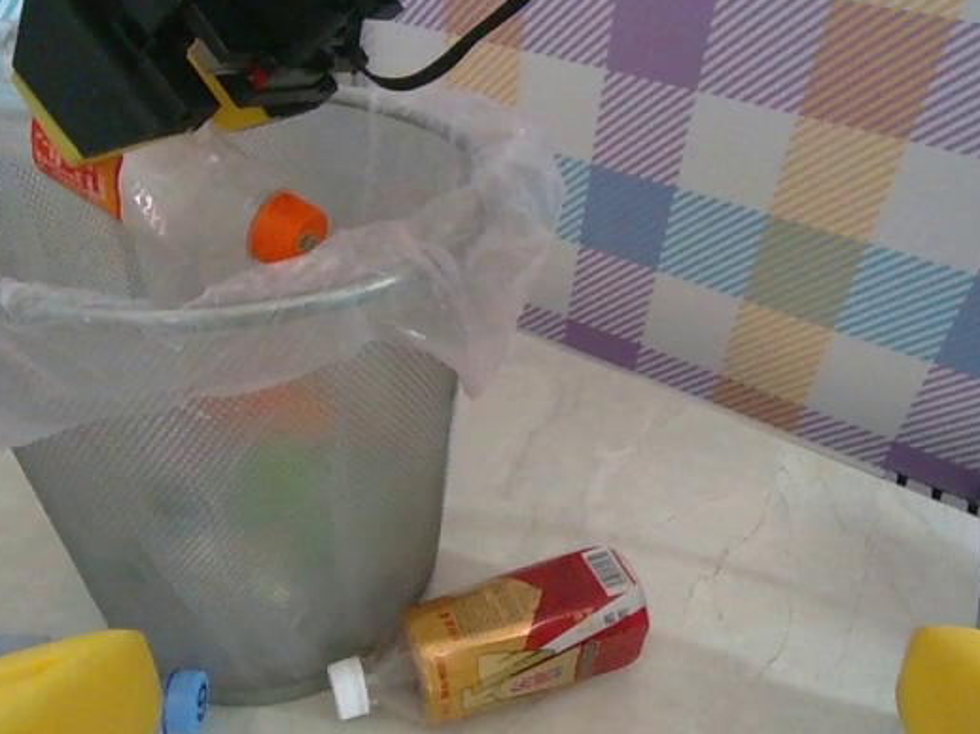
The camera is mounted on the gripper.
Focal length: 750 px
Q: From the image, estimate how long the red-and-gold-labelled bottle at <523, 630> really is. [cm]
A: 18.0 cm
Q: Compared to 3.3 cm, is the red-and-gold-labelled bottle at <523, 630> wider? True or false?
A: true
Q: How far does the camera sit from the red-and-gold-labelled bottle at <523, 630>, in cm?
A: 40.8 cm
